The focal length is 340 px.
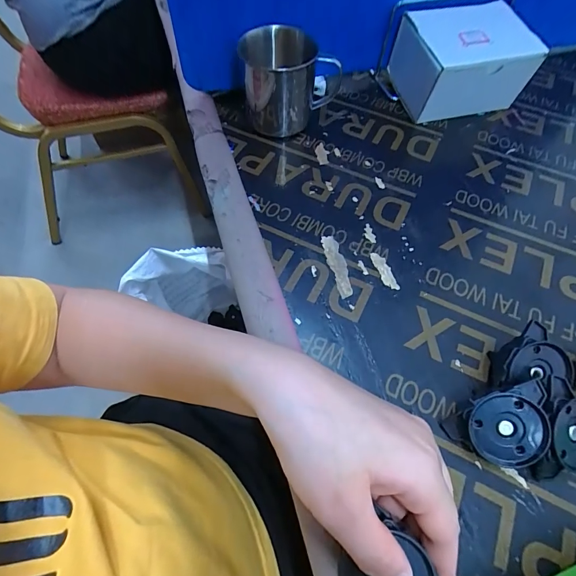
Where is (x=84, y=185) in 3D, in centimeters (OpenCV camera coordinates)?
(-79.7, -40.4, 133.7)

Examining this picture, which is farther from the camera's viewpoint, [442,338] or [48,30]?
[48,30]

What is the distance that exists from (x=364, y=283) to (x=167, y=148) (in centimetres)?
93.5

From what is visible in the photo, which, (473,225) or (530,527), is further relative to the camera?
(473,225)

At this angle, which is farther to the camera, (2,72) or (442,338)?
(2,72)

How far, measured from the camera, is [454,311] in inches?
10.22

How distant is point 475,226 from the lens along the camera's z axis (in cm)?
29.7

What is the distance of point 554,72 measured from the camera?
40.3 centimetres

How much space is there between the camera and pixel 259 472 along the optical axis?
35.0cm

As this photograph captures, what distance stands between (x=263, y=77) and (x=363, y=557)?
0.36 metres

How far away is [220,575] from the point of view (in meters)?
0.24

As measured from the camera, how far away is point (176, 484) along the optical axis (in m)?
0.27

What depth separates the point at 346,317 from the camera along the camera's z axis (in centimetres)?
25.5

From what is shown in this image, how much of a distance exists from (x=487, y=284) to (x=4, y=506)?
0.35m

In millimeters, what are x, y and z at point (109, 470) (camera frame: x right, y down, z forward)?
(-137, 140, 261)

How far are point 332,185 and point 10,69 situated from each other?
127.3 cm

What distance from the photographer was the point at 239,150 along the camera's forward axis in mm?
342

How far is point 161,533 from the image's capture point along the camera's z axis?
0.23 meters

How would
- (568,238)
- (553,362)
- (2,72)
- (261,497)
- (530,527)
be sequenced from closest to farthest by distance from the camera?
(530,527) → (553,362) → (568,238) → (261,497) → (2,72)

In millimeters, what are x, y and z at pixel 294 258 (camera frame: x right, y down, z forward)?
(5, -24, 280)

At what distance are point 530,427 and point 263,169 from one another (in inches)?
11.25

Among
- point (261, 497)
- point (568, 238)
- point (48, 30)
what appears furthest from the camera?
point (48, 30)

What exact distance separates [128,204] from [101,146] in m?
0.28
